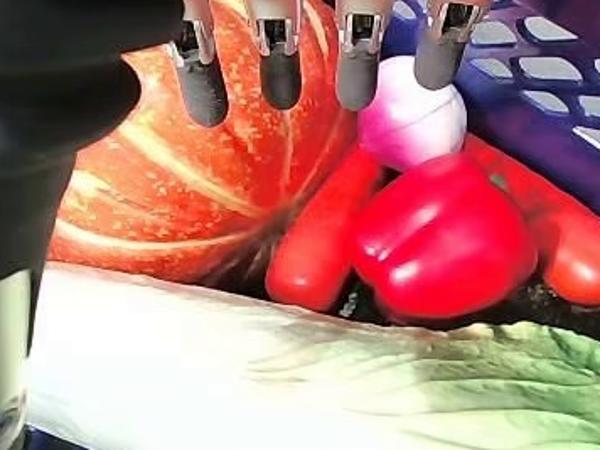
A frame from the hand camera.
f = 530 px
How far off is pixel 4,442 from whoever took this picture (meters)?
Somewhere near 0.076 meters.

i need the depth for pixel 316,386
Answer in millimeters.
172 millimeters.

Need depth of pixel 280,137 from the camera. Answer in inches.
Estimated at 9.1 inches.

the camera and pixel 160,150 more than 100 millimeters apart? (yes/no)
yes

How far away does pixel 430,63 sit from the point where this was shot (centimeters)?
Pixel 430,63 sits about 15.5 centimeters away.

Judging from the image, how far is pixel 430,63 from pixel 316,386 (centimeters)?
It comes to 10.6 centimeters.

